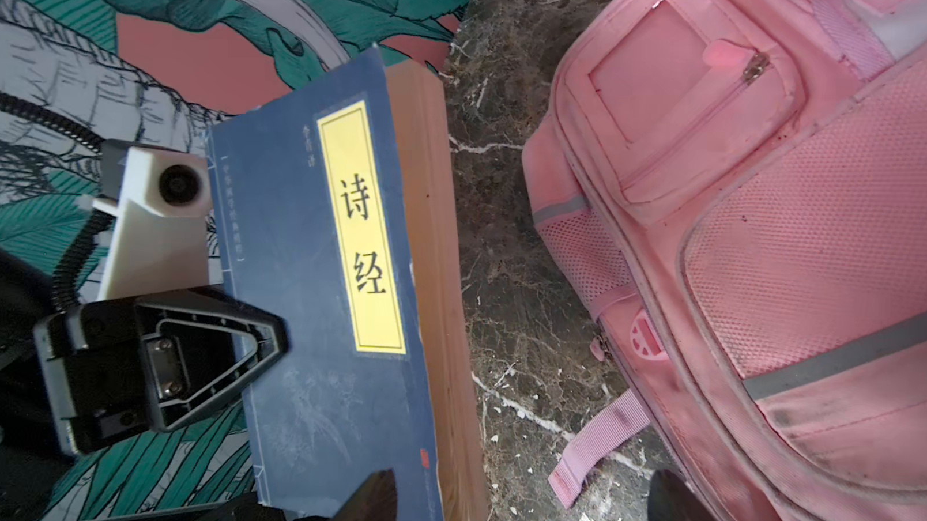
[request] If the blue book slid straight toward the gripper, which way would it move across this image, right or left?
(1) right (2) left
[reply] (1) right
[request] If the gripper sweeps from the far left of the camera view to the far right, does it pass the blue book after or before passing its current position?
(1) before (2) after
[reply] (1) before
